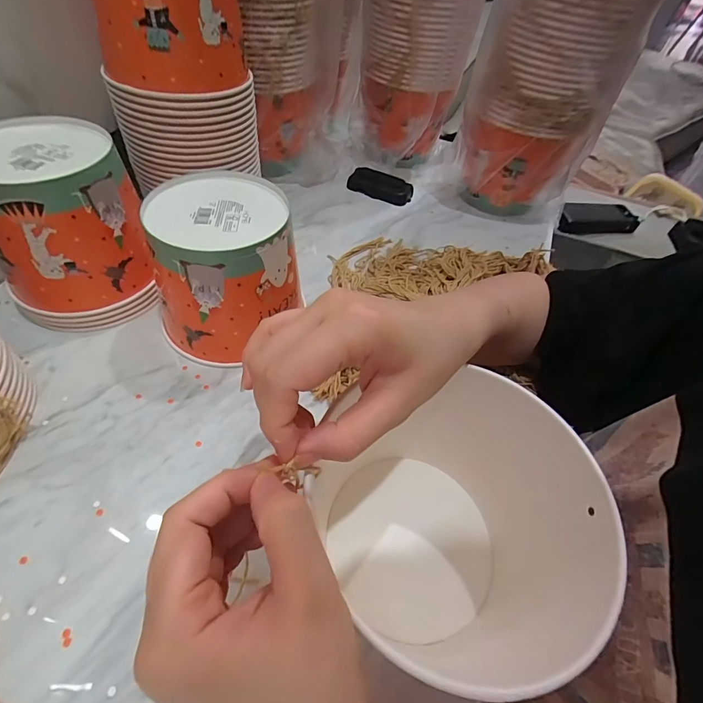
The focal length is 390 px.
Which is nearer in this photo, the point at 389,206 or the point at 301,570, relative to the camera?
the point at 301,570

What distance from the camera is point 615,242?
0.756 metres

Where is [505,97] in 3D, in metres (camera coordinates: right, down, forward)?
(0.198, -0.330, 0.500)

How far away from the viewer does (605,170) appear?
47.68 inches

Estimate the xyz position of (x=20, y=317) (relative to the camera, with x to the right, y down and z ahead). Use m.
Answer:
(-0.359, -0.037, 0.406)

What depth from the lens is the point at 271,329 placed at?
0.738 feet

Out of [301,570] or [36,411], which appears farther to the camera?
[36,411]

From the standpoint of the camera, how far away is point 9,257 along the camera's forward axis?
342 mm

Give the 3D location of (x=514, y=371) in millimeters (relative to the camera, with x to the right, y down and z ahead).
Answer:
(162, 19, 391)

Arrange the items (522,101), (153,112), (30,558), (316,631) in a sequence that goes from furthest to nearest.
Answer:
1. (522,101)
2. (153,112)
3. (30,558)
4. (316,631)

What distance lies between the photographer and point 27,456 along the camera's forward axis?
320mm

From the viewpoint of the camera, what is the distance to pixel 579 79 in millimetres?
468

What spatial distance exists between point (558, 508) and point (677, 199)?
1240 mm

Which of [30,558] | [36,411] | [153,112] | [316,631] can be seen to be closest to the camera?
[316,631]

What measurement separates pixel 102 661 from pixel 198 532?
18.7 centimetres

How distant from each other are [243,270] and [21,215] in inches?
7.52

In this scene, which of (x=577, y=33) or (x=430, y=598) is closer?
(x=430, y=598)

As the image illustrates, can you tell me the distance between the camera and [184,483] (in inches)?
12.76

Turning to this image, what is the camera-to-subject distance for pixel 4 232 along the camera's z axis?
1.065 feet

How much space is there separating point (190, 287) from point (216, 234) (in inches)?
2.03

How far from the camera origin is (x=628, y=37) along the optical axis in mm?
437

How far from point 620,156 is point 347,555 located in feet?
5.580

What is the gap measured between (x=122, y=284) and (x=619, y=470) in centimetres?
46.2
